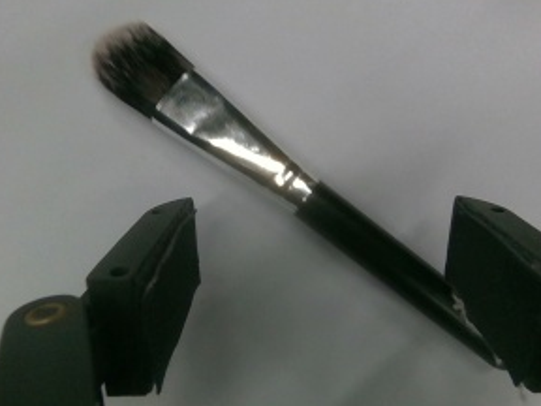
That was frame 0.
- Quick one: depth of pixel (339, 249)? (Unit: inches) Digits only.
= 4.4
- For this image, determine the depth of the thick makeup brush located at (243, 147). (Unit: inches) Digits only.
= 4.4
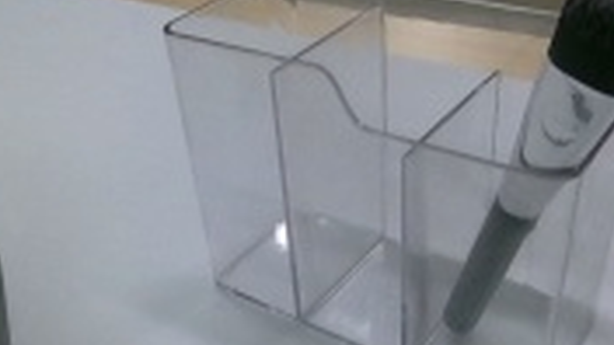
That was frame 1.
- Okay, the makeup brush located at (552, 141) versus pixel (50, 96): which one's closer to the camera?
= makeup brush located at (552, 141)
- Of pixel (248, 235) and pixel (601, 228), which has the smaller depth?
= pixel (601, 228)
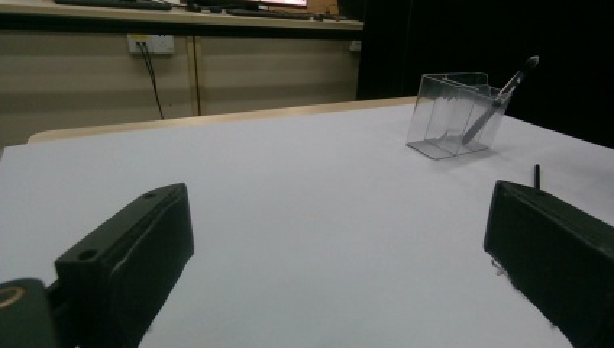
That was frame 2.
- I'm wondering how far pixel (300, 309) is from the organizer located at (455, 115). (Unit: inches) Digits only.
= 12.1
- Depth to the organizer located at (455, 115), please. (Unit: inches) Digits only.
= 15.2
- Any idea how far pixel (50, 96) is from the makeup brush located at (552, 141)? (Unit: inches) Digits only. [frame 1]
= 13.0
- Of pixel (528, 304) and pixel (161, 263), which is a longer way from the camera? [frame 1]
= pixel (161, 263)
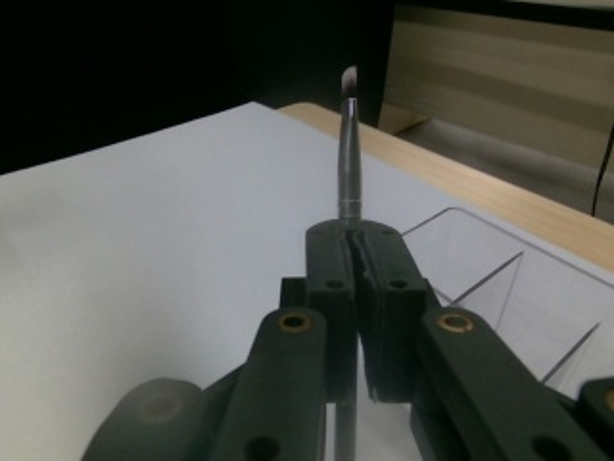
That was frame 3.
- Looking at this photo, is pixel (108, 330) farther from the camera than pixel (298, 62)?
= no
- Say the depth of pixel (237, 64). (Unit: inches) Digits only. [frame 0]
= 4.6
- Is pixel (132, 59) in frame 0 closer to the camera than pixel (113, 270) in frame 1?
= yes
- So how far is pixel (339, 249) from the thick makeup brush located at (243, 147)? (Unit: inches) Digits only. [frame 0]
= 1.5
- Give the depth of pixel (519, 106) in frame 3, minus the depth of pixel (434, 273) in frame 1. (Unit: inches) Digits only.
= 45.5
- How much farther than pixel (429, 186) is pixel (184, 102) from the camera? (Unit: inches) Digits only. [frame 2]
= 43.7
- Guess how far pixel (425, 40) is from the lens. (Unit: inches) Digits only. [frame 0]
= 4.8
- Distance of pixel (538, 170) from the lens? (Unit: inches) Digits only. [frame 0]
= 4.8
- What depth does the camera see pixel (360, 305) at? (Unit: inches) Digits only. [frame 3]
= 3.4
